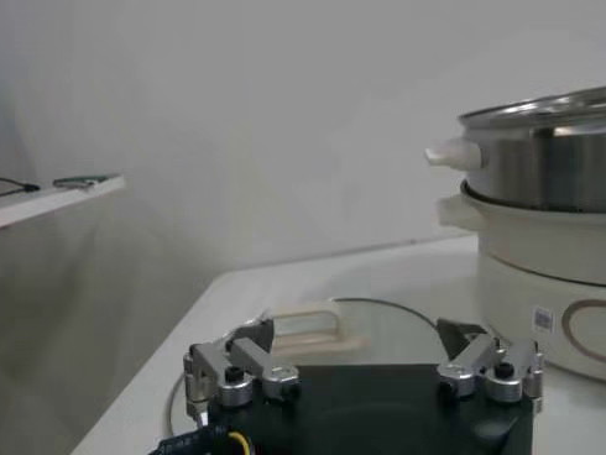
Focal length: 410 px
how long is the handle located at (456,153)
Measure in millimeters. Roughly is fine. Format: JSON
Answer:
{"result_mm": 50}
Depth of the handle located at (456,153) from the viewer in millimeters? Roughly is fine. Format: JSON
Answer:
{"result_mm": 371}
